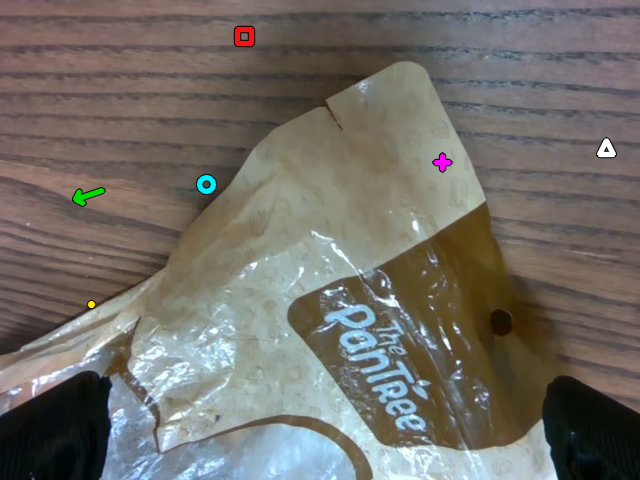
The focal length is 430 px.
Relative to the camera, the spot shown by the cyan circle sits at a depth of 135 millimeters.
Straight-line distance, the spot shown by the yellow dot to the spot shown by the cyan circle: 64 millimeters.
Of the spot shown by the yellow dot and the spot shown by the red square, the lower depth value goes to the spot shown by the red square.
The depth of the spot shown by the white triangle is 115 millimeters.
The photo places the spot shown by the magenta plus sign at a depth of 113 millimeters.
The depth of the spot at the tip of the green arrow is 143 millimeters.
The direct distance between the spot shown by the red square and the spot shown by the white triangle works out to 105 millimeters.
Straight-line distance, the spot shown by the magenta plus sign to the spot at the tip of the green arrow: 116 millimeters.
